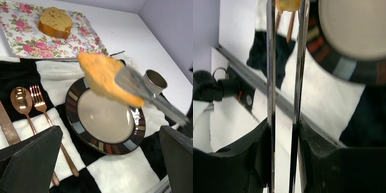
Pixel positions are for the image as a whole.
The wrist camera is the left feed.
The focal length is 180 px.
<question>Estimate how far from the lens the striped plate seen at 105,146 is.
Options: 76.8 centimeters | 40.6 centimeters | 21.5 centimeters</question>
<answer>40.6 centimeters</answer>
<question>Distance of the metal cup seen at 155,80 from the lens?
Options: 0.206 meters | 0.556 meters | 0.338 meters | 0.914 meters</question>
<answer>0.556 meters</answer>
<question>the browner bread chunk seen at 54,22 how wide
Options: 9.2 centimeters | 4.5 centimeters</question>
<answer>9.2 centimeters</answer>
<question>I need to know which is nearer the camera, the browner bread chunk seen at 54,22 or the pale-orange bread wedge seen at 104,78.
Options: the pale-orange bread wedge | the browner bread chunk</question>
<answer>the pale-orange bread wedge</answer>
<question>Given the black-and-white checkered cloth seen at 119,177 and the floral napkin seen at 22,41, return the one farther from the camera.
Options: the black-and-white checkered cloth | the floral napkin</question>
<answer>the floral napkin</answer>
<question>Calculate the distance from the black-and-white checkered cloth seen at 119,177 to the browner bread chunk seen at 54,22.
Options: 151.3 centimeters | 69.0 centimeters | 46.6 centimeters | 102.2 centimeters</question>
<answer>46.6 centimeters</answer>
